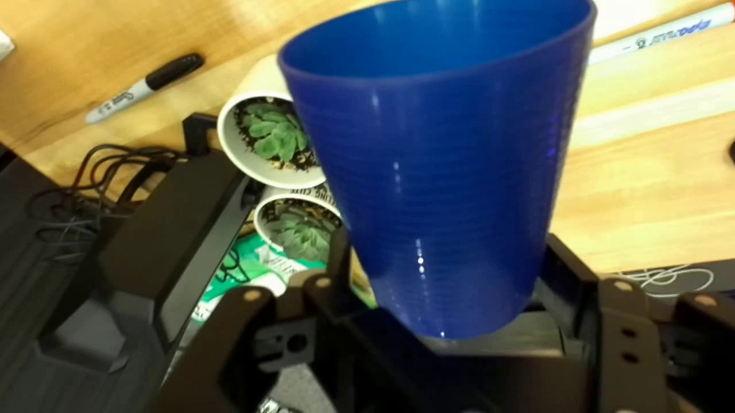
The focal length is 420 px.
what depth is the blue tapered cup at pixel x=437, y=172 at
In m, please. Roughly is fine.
about 0.09 m
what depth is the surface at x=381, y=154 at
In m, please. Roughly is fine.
about 0.09 m
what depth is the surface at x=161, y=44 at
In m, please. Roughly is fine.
about 0.30 m
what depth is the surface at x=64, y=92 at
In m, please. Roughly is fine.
about 0.35 m
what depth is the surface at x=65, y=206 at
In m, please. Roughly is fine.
about 0.44 m
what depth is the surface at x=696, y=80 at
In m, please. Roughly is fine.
about 0.26 m
